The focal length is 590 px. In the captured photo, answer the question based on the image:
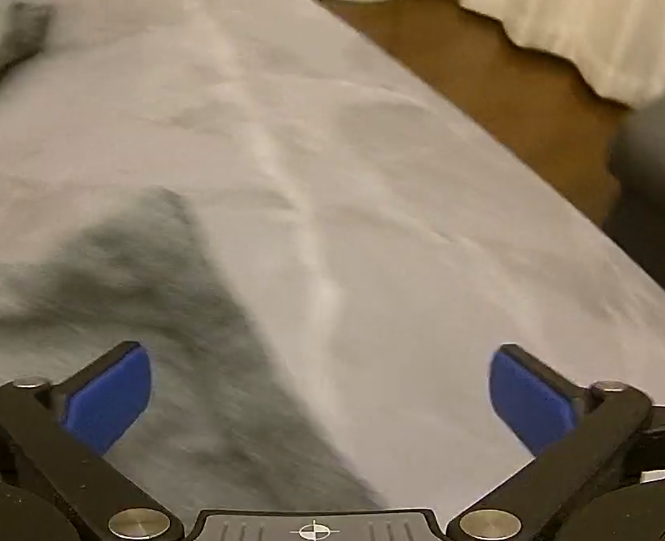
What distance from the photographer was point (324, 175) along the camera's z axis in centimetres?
29.1

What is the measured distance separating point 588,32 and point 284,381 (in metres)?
1.460

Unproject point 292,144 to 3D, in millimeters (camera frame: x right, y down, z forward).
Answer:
(-21, -65, 306)

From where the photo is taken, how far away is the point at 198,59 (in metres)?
0.353

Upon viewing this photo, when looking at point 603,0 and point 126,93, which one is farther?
point 603,0

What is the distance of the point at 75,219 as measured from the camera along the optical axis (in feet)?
0.800

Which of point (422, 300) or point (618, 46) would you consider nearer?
point (422, 300)

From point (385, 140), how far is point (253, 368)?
15.9cm

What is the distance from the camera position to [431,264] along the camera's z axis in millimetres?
260

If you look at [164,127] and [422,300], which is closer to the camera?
[422,300]

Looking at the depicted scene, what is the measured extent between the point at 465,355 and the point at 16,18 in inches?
12.95

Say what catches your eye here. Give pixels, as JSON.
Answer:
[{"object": "sweatpants", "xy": [166, 289]}]

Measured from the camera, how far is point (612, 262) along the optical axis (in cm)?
27.3

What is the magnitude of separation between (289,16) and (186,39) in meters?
0.085

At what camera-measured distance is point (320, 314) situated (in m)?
0.234

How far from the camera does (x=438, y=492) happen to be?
7.45 inches

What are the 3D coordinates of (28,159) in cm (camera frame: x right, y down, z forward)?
(-15.3, -5.4, 27.0)

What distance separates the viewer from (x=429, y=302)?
24.5 centimetres
